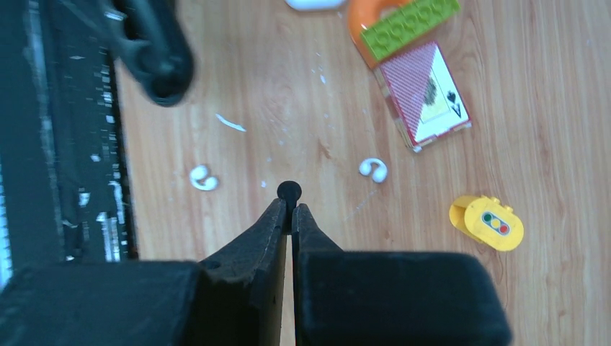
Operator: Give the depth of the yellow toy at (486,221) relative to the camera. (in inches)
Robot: Approximately 11.7 inches.
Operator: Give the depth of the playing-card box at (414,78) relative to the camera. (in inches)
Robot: Approximately 12.0 inches.
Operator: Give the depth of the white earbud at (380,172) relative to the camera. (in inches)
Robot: Approximately 12.3 inches.
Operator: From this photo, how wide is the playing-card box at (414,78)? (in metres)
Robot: It measures about 0.068 metres.
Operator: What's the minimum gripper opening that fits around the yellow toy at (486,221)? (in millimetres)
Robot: Around 45 millimetres, I'd say.
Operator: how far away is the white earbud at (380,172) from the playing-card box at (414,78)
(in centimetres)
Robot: I get 9.8 centimetres.
